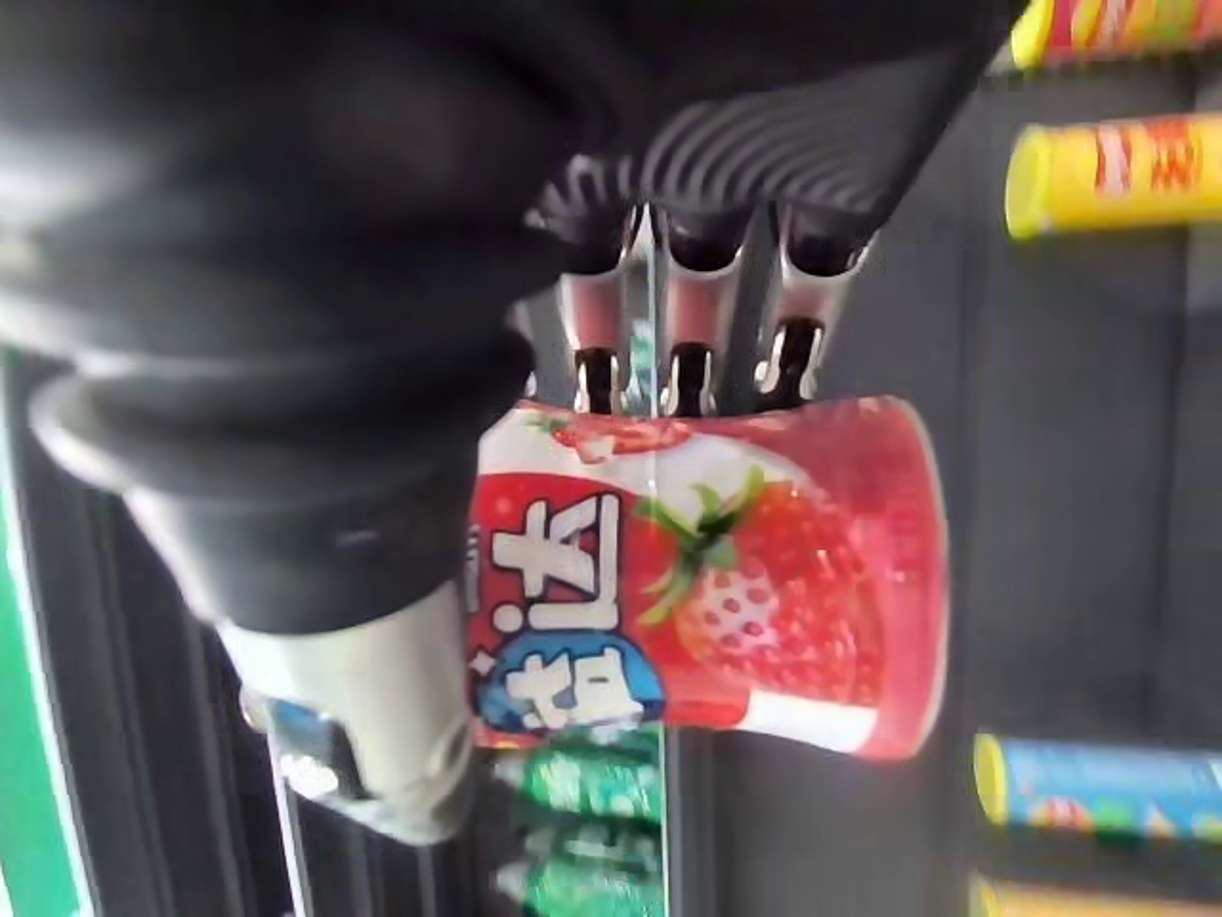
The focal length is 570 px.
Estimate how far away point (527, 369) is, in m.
0.07
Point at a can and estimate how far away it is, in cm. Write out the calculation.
Pixel: (1041, 784)
Edges: (1095, 830), (1101, 746)
Size in pixels = √((1101 − 1095)² + (830 − 746)²) = 84 px
True size ≈ 6.2 cm
Distance from the camera = focal length × true size / size in pixels = 570 × 6.2 / 84 = 42.1 cm
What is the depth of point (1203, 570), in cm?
47.6
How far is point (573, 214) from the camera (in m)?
0.10
